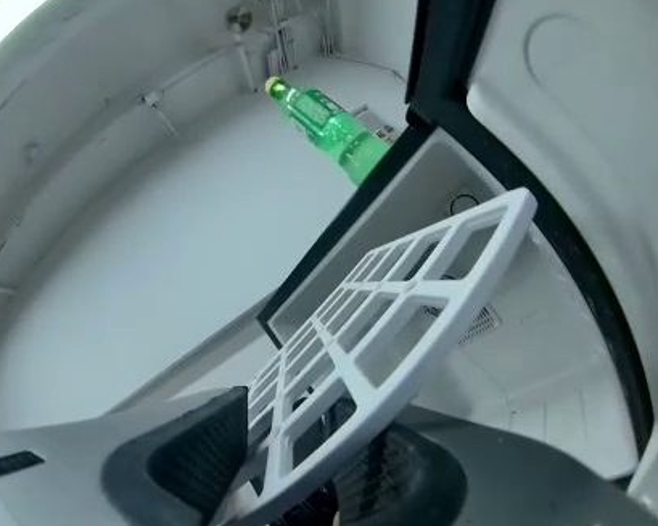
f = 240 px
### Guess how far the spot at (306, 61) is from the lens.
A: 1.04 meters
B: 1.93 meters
B

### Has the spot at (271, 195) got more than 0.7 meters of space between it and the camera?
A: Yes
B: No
A

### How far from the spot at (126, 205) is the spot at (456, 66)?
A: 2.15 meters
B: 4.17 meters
A

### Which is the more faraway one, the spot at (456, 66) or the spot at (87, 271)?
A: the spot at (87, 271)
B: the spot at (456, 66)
A

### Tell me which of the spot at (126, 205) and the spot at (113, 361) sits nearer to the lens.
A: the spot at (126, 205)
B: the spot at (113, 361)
B

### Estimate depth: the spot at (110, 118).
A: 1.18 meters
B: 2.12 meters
A

